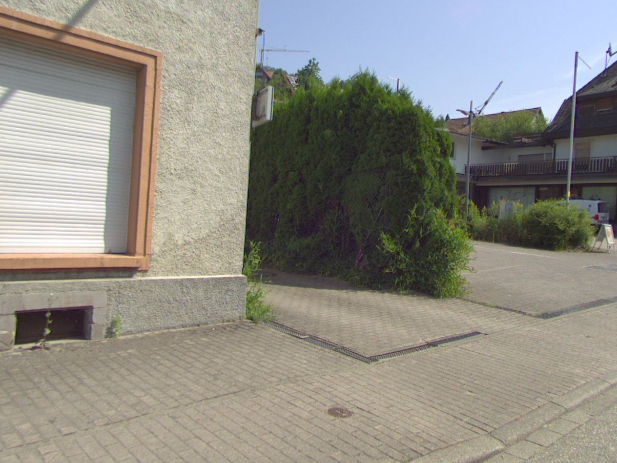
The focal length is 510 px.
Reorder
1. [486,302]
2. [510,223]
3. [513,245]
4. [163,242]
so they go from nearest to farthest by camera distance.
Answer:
[163,242] < [486,302] < [513,245] < [510,223]

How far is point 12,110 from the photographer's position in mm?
4582

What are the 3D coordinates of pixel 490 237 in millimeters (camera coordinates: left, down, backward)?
(-7187, 233, -20396)

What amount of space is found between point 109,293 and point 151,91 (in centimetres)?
206

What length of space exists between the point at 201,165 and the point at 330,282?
4071 mm

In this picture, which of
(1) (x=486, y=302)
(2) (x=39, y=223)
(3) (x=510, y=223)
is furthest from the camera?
(3) (x=510, y=223)

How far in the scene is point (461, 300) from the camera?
807 centimetres

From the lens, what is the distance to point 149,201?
5.35 metres

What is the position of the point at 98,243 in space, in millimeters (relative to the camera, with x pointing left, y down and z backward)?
(2182, 116, -5220)

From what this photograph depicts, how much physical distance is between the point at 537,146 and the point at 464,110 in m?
20.7

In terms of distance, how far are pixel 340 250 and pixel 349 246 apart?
20 centimetres

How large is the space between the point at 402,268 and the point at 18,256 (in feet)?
20.3

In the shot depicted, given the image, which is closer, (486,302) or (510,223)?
(486,302)

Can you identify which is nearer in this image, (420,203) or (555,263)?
(420,203)

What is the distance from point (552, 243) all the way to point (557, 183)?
18.3 meters

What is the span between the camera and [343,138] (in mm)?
9814

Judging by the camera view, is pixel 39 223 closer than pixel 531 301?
Yes

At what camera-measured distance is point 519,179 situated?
119ft

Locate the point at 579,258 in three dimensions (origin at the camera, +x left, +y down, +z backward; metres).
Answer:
(-7.88, 0.76, -15.12)

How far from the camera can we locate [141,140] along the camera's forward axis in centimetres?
528

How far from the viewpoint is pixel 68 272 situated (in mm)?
4834

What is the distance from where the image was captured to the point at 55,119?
487 cm

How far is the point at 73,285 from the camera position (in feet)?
15.8
